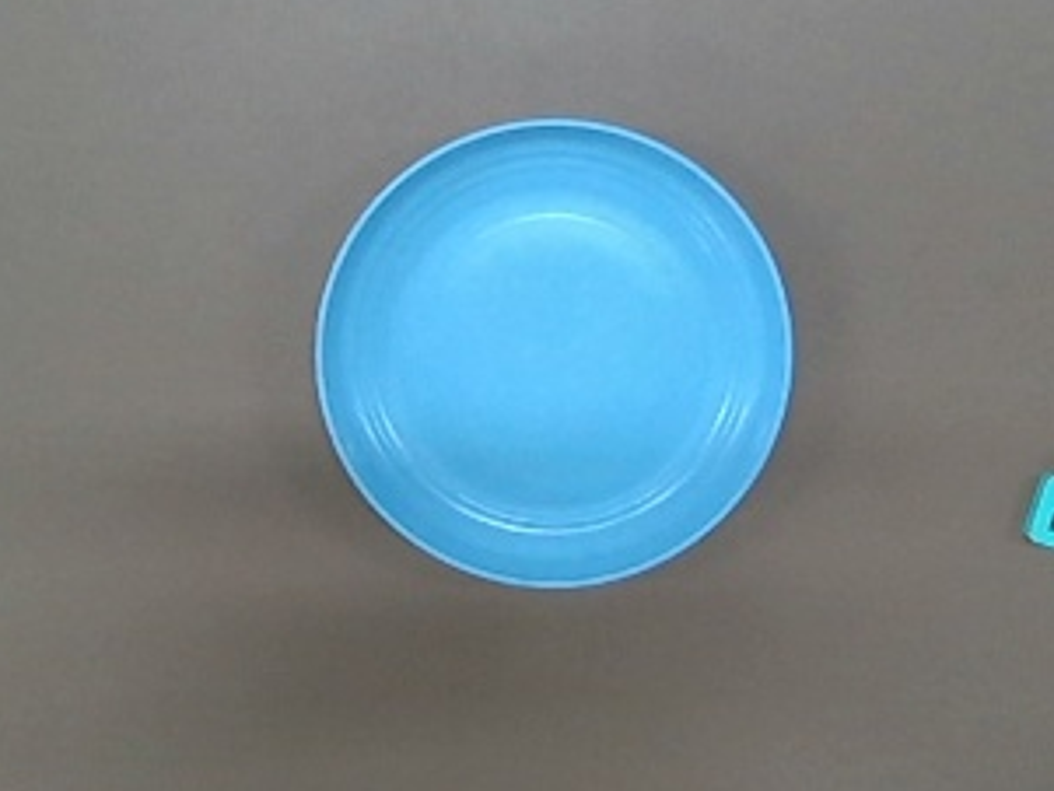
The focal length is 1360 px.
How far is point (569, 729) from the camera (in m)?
0.61
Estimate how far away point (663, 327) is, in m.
0.58
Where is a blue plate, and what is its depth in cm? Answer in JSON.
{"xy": [555, 351], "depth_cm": 58.2}
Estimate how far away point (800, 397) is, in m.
0.59
